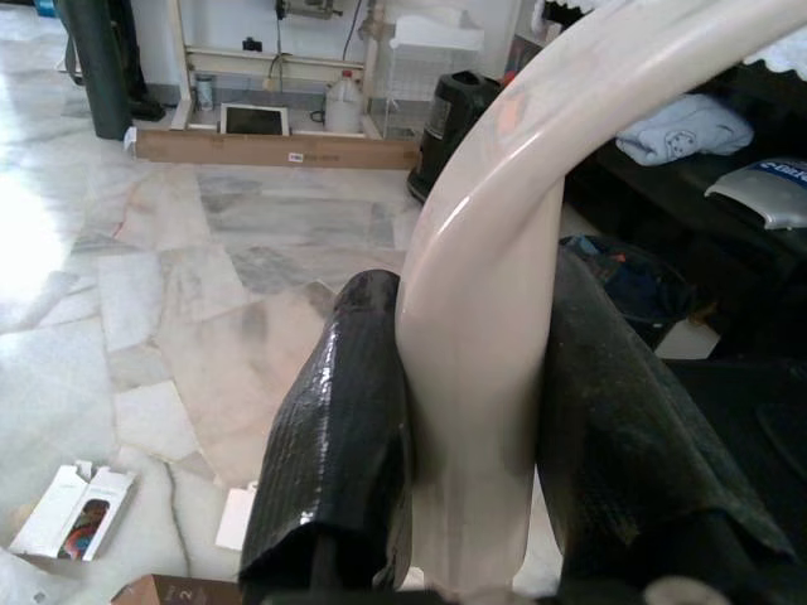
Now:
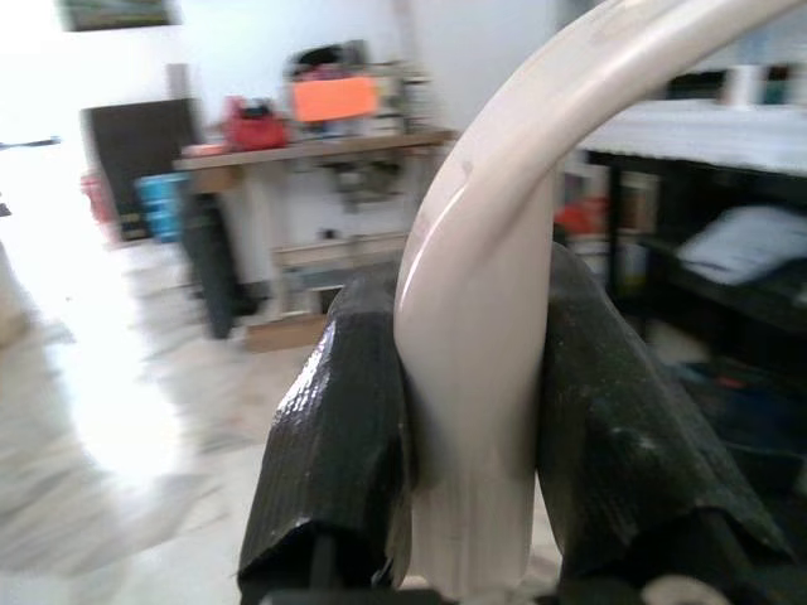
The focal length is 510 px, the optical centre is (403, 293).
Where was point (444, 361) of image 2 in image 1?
moved
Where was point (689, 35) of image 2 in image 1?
moved
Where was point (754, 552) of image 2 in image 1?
on the gripper
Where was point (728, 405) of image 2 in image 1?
[615, 278]
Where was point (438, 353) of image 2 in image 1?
moved
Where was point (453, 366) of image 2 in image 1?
moved
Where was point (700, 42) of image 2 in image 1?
moved
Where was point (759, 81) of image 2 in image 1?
out of view
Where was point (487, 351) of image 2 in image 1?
moved
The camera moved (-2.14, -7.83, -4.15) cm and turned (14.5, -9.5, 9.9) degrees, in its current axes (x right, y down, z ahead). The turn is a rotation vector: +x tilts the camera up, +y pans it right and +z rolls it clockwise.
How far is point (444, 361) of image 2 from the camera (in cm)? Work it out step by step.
In image 1: it moved, so can't triangulate
Depth by eye ≈ 6.3 cm
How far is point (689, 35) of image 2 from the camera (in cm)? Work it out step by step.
In image 1: it moved, so can't triangulate
Depth by eye ≈ 8.2 cm
